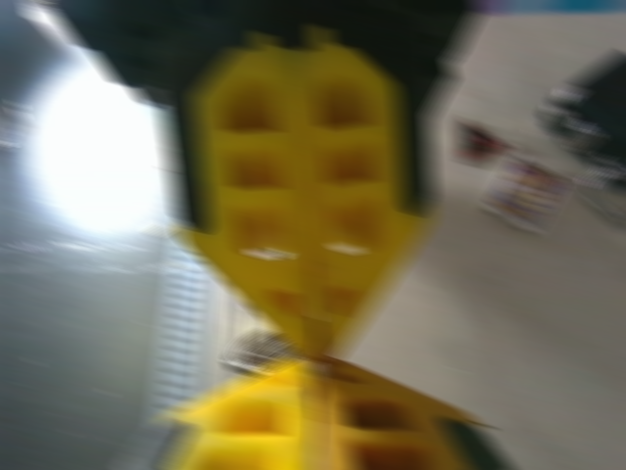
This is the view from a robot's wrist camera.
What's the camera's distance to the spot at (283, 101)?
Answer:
0.073 metres
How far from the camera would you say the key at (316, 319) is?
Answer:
0.081 metres
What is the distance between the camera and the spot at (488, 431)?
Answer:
0.365 metres
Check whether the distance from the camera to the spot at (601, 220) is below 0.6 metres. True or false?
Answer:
true
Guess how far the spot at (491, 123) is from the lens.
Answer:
0.504 metres
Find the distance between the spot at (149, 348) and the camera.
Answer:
0.397 metres
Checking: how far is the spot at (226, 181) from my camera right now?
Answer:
0.073 metres
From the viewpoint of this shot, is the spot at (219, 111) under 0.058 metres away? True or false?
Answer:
false
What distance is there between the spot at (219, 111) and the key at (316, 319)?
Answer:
0.046 metres
